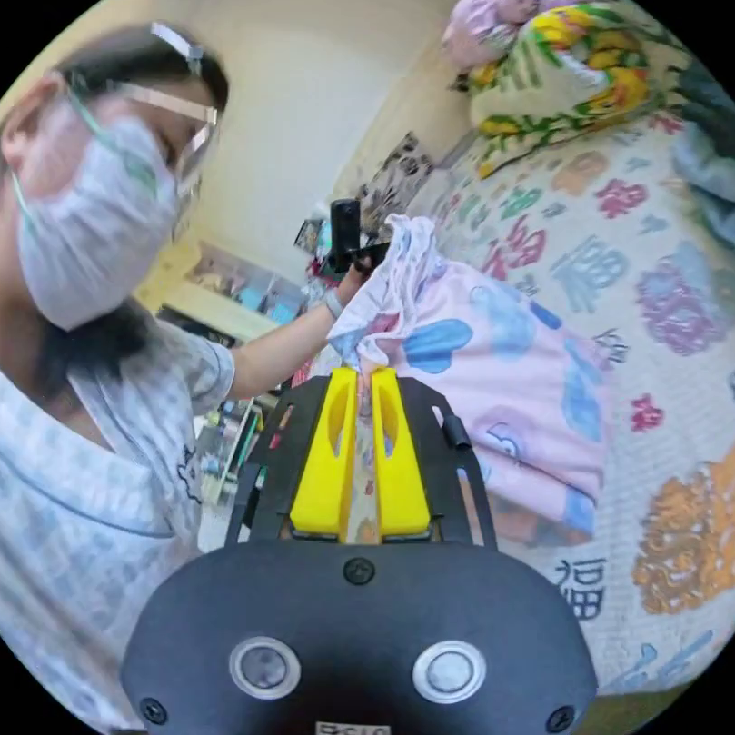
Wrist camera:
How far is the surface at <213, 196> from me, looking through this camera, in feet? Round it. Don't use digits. six feet
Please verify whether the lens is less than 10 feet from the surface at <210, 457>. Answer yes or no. yes
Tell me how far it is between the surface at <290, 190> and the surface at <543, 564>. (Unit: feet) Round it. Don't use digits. eight feet
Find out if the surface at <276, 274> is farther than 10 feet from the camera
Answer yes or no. no
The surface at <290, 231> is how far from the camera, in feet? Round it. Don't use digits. seven feet
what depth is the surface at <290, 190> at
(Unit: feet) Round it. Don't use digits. six feet
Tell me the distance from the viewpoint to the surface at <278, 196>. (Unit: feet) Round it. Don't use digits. six feet
